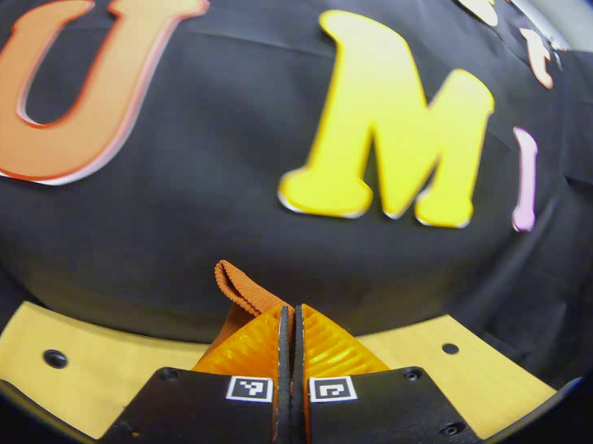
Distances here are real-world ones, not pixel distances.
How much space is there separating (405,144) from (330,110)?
0.411 ft

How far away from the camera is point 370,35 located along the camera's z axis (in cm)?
26.4

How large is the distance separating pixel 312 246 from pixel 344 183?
0.346 feet

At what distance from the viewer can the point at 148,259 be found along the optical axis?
0.307 m

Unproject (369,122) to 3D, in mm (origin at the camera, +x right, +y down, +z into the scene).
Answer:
(97, -148, 306)

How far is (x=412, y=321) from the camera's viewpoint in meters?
0.601

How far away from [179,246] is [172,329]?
210 mm

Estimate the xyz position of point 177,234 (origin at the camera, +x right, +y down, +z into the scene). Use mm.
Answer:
(-150, 21, 304)

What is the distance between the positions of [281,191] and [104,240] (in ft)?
0.836

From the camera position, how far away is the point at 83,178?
239 millimetres

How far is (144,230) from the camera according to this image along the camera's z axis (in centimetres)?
28.9

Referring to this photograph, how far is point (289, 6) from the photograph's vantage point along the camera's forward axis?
9.12 inches

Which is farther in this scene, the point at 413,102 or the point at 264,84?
the point at 413,102

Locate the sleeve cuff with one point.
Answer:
(239,289)

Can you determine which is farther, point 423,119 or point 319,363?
point 423,119

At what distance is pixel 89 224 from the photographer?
0.262 m

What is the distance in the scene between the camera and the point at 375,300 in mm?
462

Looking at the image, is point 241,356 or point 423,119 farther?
point 423,119
